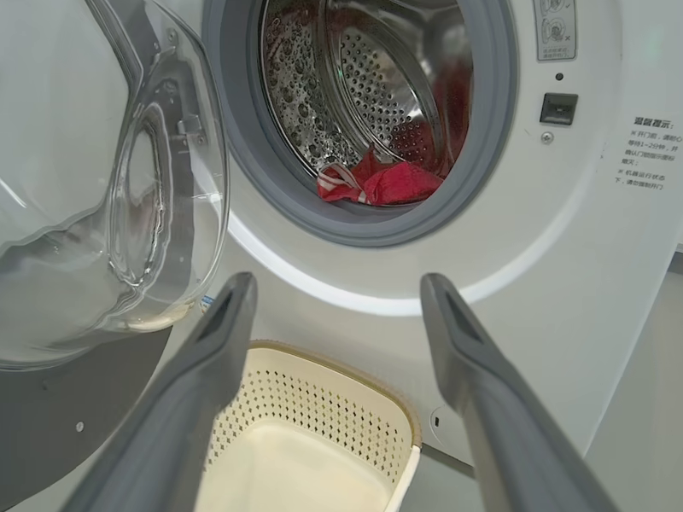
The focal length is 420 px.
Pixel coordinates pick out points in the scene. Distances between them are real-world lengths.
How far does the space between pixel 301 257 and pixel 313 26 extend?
44.8 cm

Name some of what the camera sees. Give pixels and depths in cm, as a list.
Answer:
- steel drum (374, 68): 75.8 cm

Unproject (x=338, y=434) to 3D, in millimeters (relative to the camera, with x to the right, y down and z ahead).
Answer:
(-5, 247, 572)

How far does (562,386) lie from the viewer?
0.407m

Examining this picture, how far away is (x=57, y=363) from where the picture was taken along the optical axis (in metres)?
0.274

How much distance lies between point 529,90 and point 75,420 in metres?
0.411

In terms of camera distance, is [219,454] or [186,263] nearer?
[186,263]

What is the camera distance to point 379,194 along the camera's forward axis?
49.8 cm

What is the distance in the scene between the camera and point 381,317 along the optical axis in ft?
1.573

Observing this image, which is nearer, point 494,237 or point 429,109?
point 494,237

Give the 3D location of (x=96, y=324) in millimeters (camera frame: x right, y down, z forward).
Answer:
(-159, 44, 264)

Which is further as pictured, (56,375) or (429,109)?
(429,109)

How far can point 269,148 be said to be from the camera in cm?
52.8

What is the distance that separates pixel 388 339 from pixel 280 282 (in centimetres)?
15.6

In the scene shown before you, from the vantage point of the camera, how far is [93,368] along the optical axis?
307mm

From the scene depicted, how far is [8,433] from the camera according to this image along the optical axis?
239 millimetres

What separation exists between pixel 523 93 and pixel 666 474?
55.2cm

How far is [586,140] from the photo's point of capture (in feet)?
1.010
